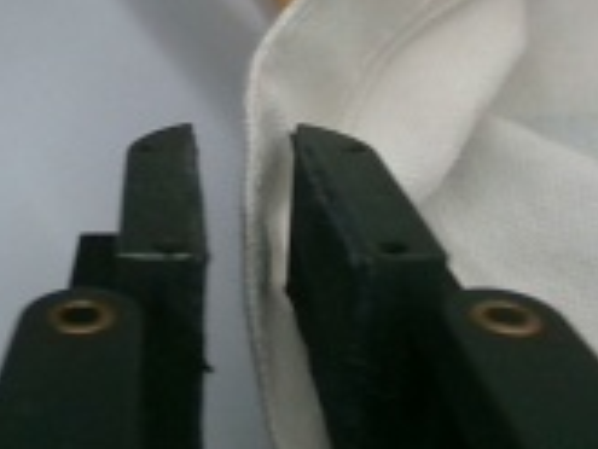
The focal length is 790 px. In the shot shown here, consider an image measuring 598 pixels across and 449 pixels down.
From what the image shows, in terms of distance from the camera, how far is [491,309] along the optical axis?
0.077m

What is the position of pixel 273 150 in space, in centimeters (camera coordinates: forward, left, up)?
(11.1, 0.4, 1.0)

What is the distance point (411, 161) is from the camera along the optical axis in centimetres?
13.3

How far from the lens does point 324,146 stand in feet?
0.326

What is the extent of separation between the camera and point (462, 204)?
0.155m

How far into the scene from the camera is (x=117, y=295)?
7.5cm

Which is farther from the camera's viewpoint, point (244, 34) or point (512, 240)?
point (244, 34)

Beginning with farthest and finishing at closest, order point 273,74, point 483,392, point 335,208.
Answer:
point 273,74 > point 335,208 > point 483,392

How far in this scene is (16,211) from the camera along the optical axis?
0.148 metres

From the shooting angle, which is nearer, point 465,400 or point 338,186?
point 465,400

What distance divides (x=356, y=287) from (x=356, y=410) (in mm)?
13

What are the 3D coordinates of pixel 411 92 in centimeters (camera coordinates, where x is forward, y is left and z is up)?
(13.8, -1.9, 2.3)

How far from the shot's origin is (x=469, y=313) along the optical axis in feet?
0.248

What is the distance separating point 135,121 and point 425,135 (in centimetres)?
6.1

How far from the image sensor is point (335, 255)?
0.085m

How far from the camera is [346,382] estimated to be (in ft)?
0.272

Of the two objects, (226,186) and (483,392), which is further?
(226,186)

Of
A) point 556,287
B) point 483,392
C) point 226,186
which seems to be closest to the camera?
point 483,392

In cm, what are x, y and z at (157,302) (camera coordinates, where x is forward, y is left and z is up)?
(8.0, 1.4, -0.8)

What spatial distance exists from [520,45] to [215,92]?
0.061 meters

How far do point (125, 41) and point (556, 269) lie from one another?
0.322 feet

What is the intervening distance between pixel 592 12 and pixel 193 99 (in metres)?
0.086

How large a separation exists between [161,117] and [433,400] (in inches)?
4.09
